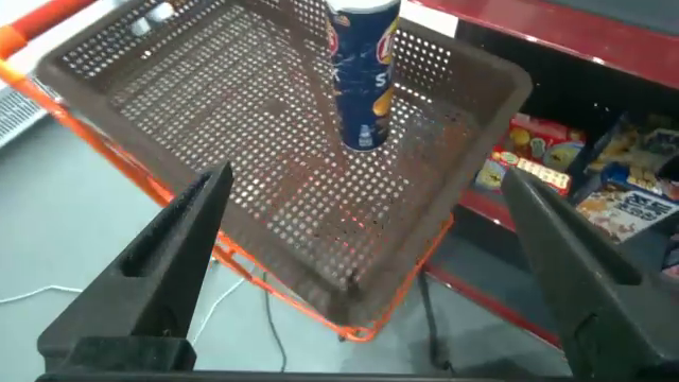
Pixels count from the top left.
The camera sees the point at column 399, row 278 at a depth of 301 millimeters.
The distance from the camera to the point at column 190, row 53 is 535 millimeters.
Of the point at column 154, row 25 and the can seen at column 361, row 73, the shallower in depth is the can seen at column 361, row 73.
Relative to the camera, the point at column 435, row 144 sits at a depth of 446 millimeters.
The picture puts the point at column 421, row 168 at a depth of 432 millimeters.
